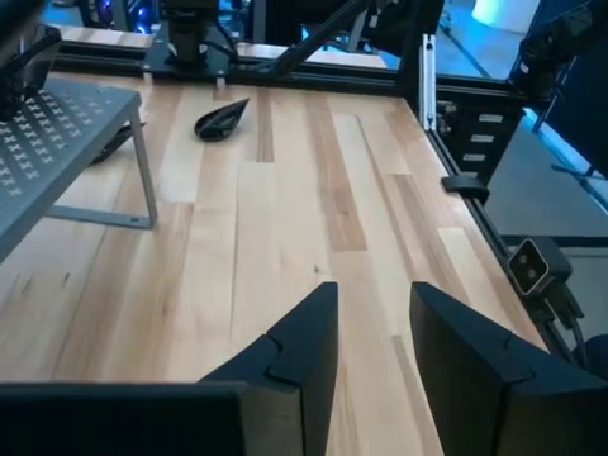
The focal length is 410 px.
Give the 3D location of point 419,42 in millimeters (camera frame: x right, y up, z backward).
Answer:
(183, 293, -633)

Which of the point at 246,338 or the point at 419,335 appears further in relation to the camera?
the point at 246,338

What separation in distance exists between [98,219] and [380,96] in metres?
0.49

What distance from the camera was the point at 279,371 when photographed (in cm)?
6.1

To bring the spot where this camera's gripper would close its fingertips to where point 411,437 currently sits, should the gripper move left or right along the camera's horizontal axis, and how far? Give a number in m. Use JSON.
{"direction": "right", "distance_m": 0.057}

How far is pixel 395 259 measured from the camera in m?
0.41

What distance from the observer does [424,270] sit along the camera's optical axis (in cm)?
40.5

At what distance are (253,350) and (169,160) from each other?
46.7cm

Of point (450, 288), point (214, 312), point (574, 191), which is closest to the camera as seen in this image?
point (214, 312)

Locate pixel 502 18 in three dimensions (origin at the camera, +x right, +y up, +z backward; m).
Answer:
(1.733, 1.835, -3.439)

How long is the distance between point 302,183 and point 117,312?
245 mm

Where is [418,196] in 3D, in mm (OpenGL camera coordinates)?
(142, 38, -495)

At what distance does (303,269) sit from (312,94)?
1.257ft

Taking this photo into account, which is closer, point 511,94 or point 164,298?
point 164,298

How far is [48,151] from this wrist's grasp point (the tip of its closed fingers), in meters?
0.24

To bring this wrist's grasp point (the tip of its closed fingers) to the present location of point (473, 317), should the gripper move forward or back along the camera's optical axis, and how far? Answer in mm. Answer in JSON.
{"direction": "back", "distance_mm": 28}

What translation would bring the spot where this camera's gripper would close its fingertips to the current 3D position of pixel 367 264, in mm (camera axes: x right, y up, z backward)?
(45, -16, -298)

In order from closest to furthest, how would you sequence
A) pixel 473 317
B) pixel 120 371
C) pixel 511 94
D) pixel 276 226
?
pixel 473 317
pixel 120 371
pixel 276 226
pixel 511 94

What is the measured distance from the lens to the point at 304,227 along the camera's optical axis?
437mm

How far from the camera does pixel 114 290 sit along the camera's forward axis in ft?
1.17

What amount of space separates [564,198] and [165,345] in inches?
89.49

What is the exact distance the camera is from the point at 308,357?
66 millimetres

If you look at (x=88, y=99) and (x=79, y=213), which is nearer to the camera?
(x=88, y=99)

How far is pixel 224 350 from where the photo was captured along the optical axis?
1.063 ft

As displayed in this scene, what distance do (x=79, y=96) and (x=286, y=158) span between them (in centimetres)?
25.7

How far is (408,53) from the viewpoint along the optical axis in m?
0.66

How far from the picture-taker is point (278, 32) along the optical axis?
2166 mm
